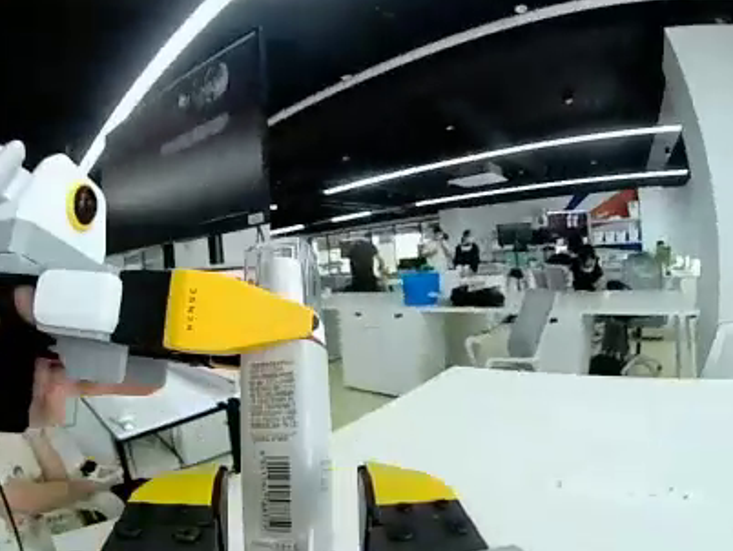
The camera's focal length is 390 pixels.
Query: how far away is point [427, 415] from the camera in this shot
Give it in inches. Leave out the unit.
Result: 34.0
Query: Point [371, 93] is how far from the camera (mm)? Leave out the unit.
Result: 3505
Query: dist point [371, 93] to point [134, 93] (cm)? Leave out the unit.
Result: 218.8
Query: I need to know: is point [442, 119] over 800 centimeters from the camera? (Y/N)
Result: N
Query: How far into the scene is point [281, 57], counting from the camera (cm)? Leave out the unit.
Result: 273.0
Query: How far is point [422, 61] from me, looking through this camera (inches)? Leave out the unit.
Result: 117.3
